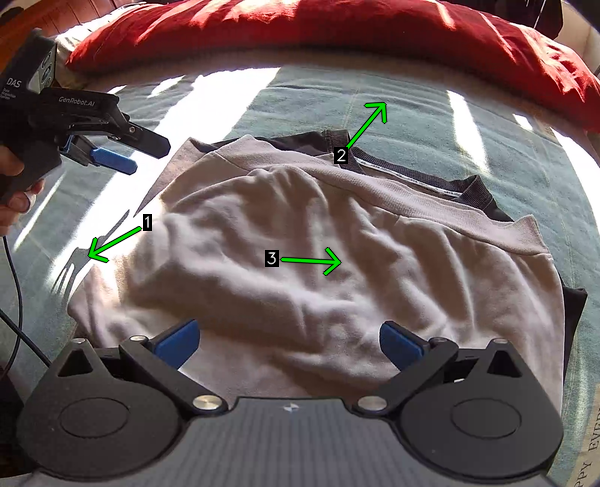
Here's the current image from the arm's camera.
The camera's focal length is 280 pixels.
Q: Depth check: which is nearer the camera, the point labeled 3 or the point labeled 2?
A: Closer: the point labeled 3
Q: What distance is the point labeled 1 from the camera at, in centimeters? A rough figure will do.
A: 25 cm.
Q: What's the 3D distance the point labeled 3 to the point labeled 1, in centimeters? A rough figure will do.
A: That's roughly 26 cm.
